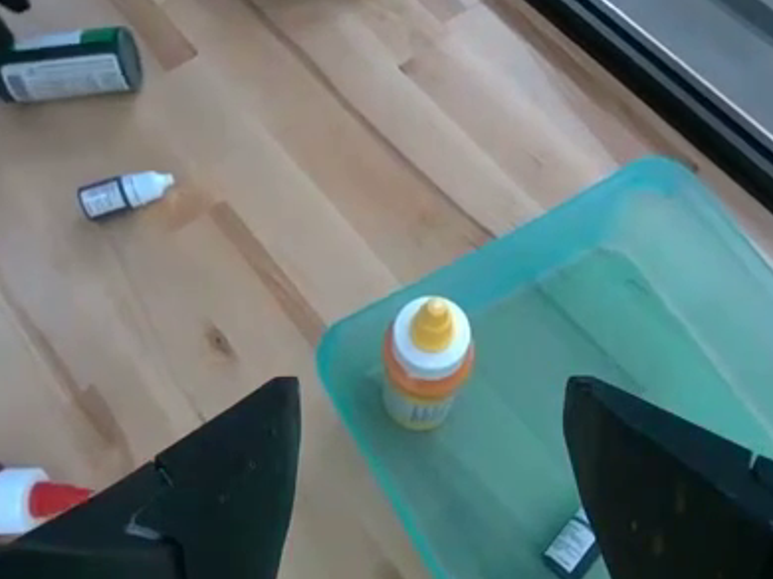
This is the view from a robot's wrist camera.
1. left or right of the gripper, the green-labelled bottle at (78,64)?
Left
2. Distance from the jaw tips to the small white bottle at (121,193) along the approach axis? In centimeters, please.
24.5cm
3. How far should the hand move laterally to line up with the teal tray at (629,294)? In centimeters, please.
Right: 11.6cm
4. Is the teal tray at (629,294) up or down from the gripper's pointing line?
Down
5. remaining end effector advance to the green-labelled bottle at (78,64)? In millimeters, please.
285mm
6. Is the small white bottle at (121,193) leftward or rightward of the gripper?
Left
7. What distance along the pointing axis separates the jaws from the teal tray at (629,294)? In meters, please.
0.222m
